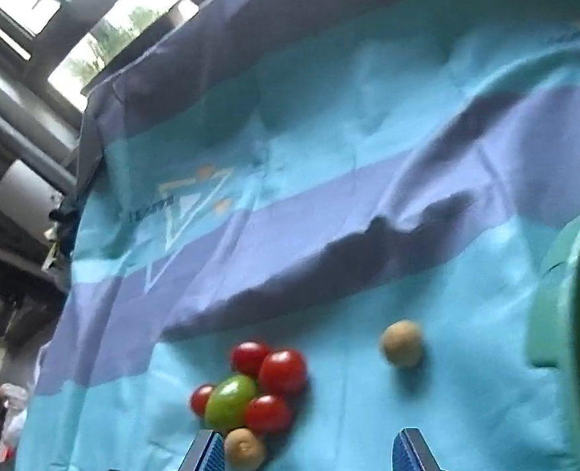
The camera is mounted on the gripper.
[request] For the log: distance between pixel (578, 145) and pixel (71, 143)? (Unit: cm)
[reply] About 145.9cm, straight-line.
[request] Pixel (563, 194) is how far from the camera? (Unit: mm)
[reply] 216mm.
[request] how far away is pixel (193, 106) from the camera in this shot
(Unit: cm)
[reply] It's about 58.4cm away.
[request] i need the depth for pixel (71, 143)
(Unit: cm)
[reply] Roughly 129.0cm.
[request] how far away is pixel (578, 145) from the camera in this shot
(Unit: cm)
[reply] Looks like 23.9cm.
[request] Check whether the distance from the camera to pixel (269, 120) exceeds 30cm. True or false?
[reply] True
